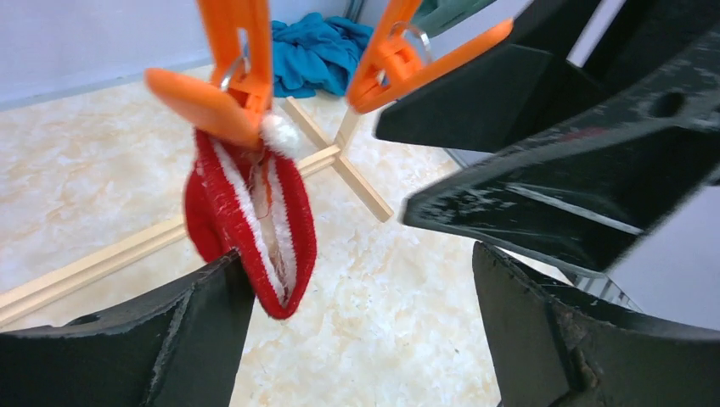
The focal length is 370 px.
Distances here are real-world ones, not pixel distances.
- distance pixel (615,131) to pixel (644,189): 3.2 centimetres
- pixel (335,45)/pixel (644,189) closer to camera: Pixel (644,189)
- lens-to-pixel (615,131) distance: 10.1 centimetres
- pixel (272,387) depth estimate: 41.1 centimetres
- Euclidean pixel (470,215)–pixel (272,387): 37.8 centimetres
